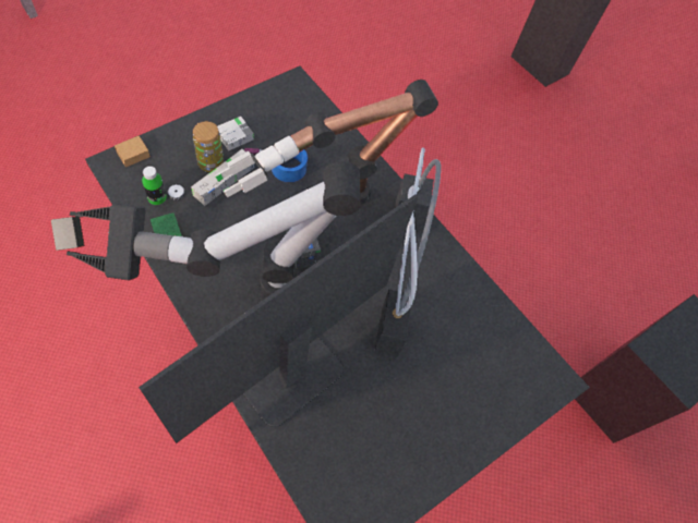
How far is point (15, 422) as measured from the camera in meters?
2.07

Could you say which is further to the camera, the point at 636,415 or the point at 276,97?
the point at 636,415

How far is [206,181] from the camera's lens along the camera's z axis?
1533mm

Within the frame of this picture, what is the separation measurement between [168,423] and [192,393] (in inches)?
3.17

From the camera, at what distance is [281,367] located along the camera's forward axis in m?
1.24

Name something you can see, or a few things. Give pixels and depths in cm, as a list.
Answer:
- monitor [279,338]: 111.1 cm
- box [132,150]: 156.9 cm
- jar [207,146]: 149.9 cm

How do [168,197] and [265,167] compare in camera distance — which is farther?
[168,197]

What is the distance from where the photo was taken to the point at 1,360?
217.1 centimetres

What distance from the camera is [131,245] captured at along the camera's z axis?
3.954 ft

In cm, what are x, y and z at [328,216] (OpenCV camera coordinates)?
(-4.0, -8.7, 114.4)

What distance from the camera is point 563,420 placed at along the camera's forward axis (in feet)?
7.58

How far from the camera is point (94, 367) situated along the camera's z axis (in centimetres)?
219.8

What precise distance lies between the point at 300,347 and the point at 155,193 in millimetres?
623

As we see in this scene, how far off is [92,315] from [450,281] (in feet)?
4.96

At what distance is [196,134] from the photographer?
1489 mm

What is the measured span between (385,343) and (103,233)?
1.64 metres

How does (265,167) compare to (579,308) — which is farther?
(579,308)

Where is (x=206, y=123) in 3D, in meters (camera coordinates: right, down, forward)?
(-0.368, -0.357, 1.510)
